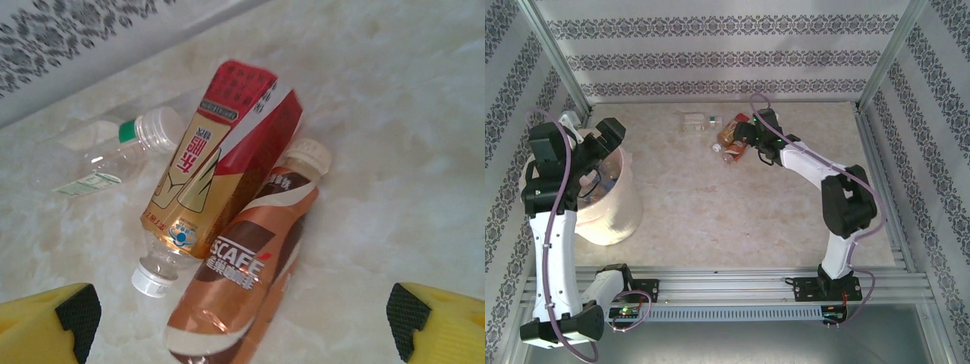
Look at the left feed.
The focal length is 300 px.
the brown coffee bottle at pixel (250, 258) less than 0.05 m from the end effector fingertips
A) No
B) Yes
A) No
